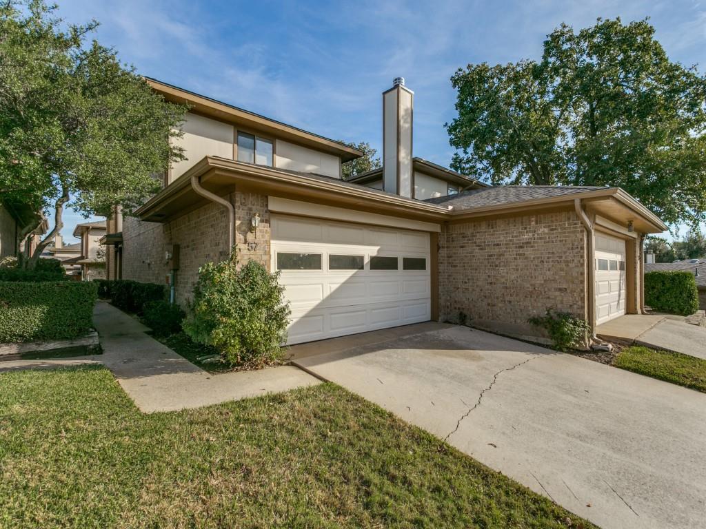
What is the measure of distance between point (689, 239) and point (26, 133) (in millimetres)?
62340

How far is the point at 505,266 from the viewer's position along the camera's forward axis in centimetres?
780

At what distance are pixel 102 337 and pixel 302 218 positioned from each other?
17.4 feet

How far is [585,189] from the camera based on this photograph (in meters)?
7.00

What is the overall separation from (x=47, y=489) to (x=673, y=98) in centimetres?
2569

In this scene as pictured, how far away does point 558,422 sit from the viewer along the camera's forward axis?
3654mm

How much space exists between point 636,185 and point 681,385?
15.6 metres

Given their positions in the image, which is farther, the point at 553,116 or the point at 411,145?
the point at 553,116

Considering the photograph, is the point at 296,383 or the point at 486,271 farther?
the point at 486,271

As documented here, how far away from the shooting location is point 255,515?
219cm

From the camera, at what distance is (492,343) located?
6.84m

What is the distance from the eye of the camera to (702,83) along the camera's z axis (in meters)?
16.5

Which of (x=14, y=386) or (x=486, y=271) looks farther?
(x=486, y=271)

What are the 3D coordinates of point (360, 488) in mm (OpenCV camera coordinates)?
(60, 1705, 2504)

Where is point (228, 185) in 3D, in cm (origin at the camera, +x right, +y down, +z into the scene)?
(-209, -132, 551)

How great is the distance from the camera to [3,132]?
5742mm

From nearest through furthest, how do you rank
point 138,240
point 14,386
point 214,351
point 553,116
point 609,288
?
point 14,386
point 214,351
point 609,288
point 138,240
point 553,116

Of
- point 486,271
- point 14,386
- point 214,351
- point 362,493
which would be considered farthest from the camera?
point 486,271

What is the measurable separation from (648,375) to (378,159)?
2346 cm

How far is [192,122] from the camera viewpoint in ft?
31.9

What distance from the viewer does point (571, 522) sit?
225cm

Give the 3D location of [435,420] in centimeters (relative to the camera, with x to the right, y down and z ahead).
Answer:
(90, 170, 358)

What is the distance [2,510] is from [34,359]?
4.80m
